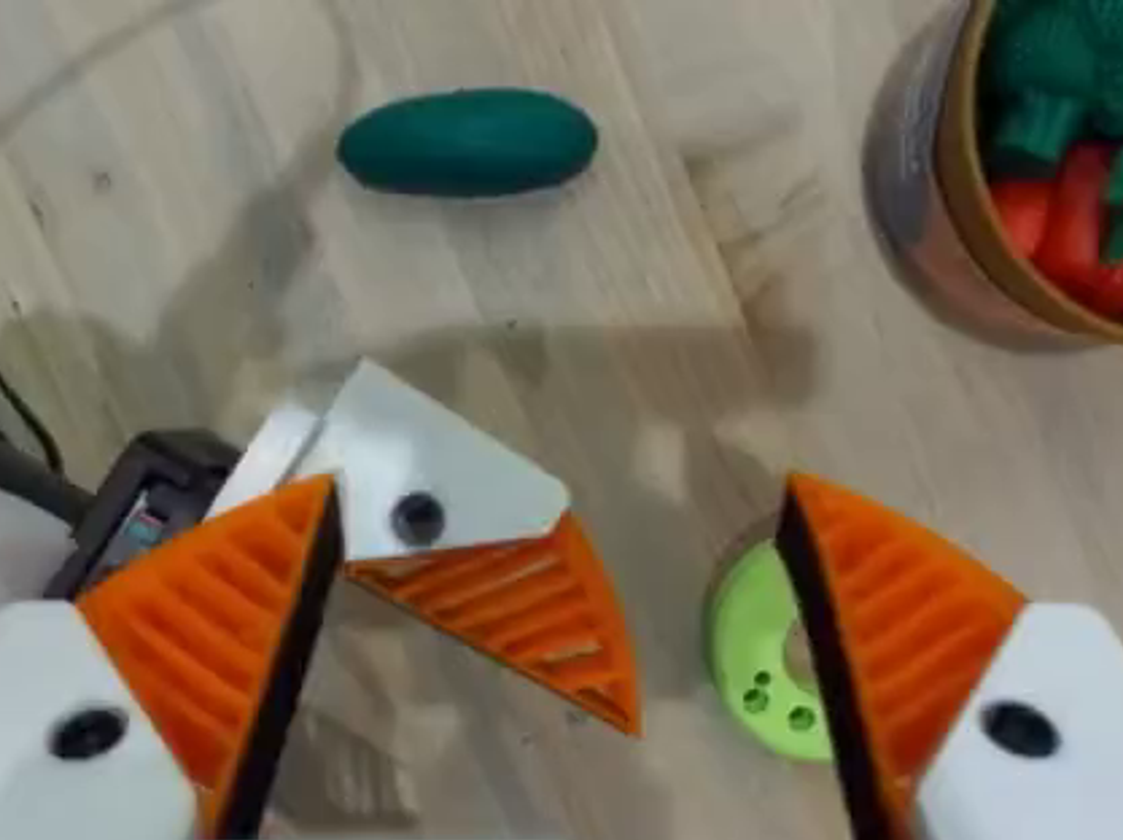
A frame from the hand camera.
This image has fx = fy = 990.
the dark green vegetable aperture needed: 3.5 centimeters
the dark green vegetable maximum length: 9.0 centimeters
estimated 3D distance, the dark green vegetable located at [461, 141] to the bucket located at [949, 230]: 15.9 centimeters
depth reading for the bucket: 29.9 centimeters
the black holder camera range: 18.7 centimeters
